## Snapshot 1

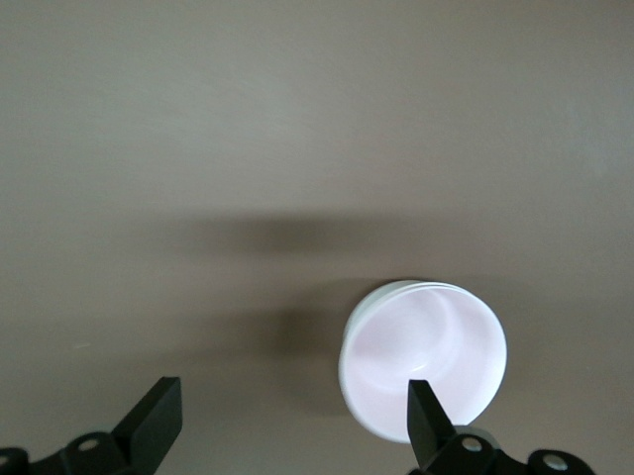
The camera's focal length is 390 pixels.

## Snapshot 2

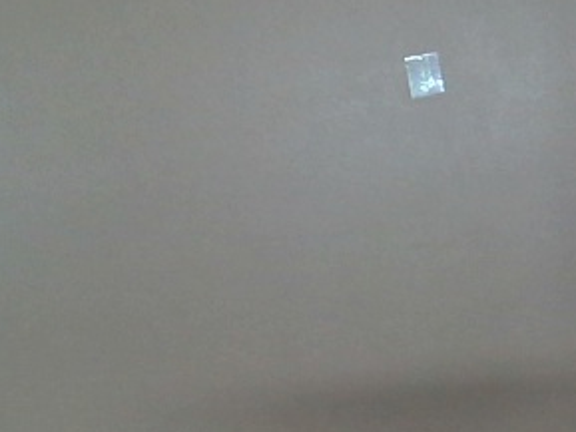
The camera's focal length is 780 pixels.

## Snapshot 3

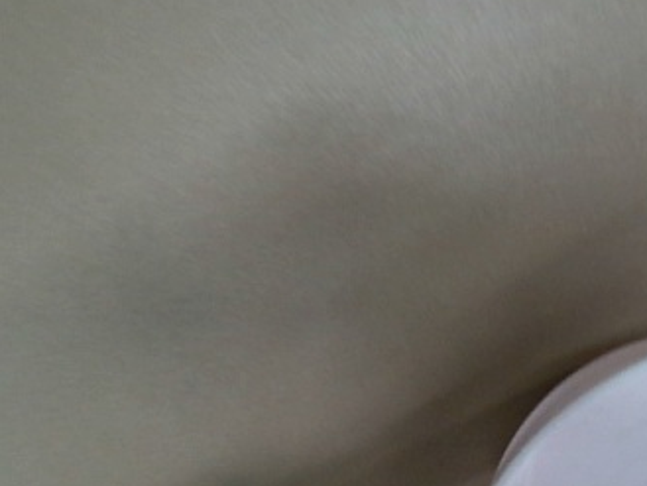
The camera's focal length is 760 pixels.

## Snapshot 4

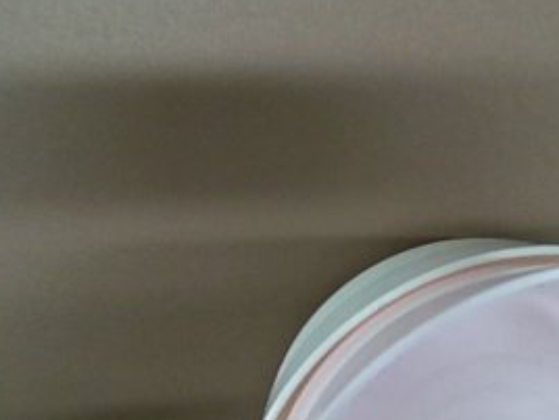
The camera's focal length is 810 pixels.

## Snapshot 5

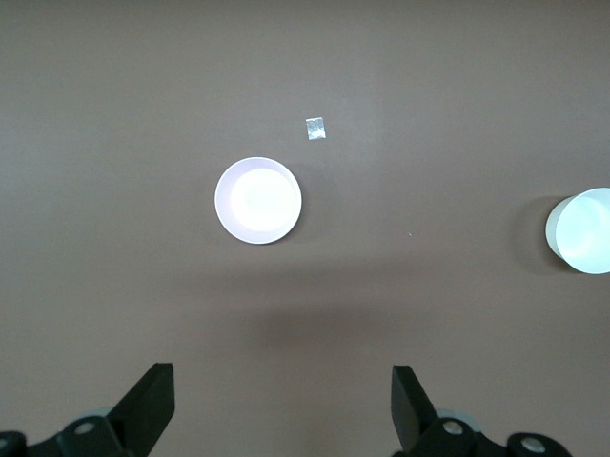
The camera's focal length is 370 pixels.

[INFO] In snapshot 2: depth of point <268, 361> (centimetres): 59.6
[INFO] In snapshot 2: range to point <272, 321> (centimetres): 59.4
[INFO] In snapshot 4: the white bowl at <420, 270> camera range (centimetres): 16.9
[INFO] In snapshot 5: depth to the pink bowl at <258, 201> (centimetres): 54.9
